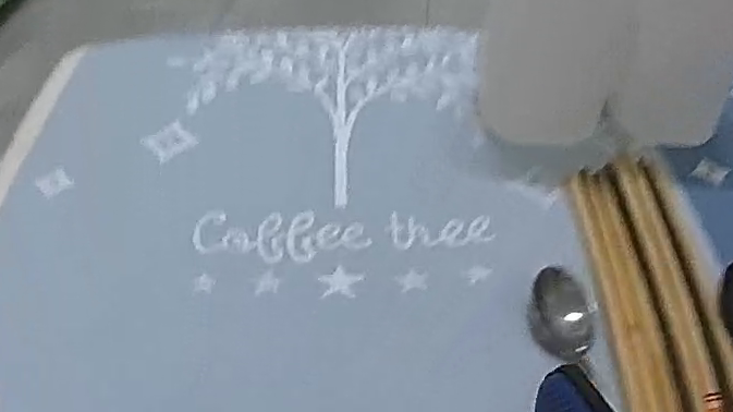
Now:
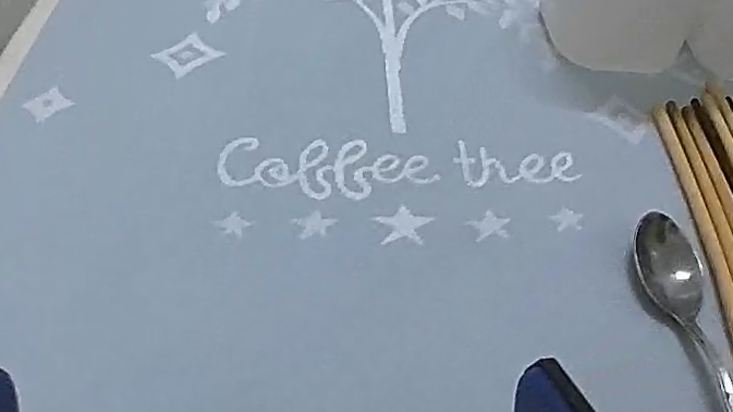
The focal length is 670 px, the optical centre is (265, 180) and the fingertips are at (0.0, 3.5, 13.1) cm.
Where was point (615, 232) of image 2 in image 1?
[518, 284]
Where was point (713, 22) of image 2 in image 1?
[628, 96]
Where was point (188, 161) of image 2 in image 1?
[166, 232]
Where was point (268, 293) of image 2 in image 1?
[228, 337]
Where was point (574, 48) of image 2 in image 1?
[501, 125]
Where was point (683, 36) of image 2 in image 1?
[600, 109]
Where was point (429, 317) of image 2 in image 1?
[356, 355]
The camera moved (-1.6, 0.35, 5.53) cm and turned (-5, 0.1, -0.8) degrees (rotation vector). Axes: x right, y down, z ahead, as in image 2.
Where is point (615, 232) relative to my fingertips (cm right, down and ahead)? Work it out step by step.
Same point in image 1: (518, 284)
Lens distortion: too large to triangulate
Estimated depth ~ 20.5 cm
Right of the camera ~ 11.9 cm
Down from the camera ~ 1.8 cm
Offset = (right, down, depth) - fingertips = (11.9, 1.8, 20.5) - (0.0, 3.5, 13.1) = (11.9, -1.7, 7.4) cm
Between the fingers? no
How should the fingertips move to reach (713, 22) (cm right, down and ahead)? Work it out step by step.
Same point in image 1: (628, 96)
Lens distortion: too large to triangulate
Estimated depth ~ 25.0 cm
Right of the camera ~ 20.5 cm
Down from the camera ~ -7.2 cm
Offset = (right, down, depth) - fingertips = (20.5, -7.2, 25.0) - (0.0, 3.5, 13.1) = (20.5, -10.7, 11.9) cm
Between the fingers? no
